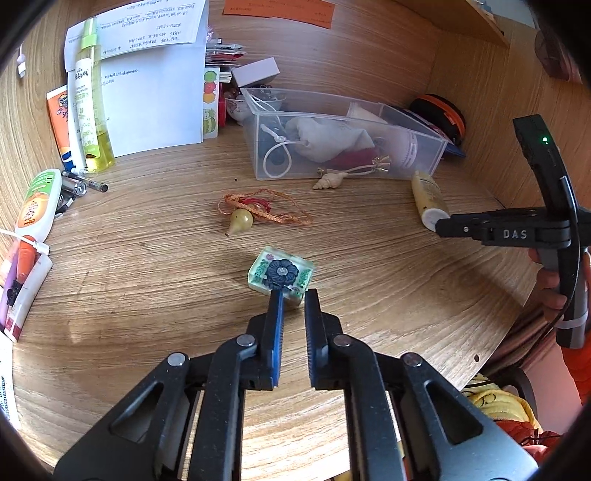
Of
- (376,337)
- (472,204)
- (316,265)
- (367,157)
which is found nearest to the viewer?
(376,337)

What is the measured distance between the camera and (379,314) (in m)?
0.13

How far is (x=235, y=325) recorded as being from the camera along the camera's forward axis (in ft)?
0.38

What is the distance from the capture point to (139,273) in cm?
12.6

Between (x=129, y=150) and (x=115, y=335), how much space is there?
0.878ft

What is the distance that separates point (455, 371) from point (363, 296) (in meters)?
0.09

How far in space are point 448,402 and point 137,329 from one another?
5.82 inches

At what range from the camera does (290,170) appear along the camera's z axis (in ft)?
0.73

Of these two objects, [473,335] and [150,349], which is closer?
[150,349]

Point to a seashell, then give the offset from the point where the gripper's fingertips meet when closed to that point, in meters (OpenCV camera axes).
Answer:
(329,181), offset (0.034, -0.093, 0.091)

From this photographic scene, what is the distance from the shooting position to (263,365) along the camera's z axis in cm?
6.6

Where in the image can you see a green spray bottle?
(92, 111)

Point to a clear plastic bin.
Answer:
(424, 155)

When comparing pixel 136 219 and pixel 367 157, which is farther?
pixel 367 157

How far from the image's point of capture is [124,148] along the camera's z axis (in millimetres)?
234

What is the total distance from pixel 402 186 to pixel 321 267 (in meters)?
0.19

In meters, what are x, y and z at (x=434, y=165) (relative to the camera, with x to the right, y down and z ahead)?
(0.195, -0.104, 0.264)

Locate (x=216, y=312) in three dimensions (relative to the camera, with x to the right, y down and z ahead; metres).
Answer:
(-0.045, 0.041, 0.120)

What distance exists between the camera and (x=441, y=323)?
5.13 inches

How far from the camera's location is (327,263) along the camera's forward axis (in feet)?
0.52
